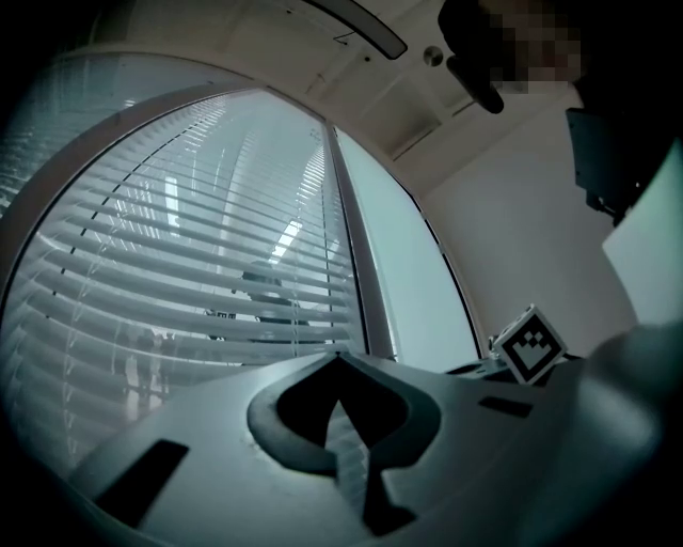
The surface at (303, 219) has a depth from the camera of twenty-five centimetres.
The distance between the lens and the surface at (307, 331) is seventeen centimetres.
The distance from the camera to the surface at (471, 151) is one hundred nineteen centimetres.
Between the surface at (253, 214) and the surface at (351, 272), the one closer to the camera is the surface at (253, 214).
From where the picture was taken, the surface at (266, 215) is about twenty centimetres away.
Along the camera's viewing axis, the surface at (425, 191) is one hundred fifty-nine centimetres out.
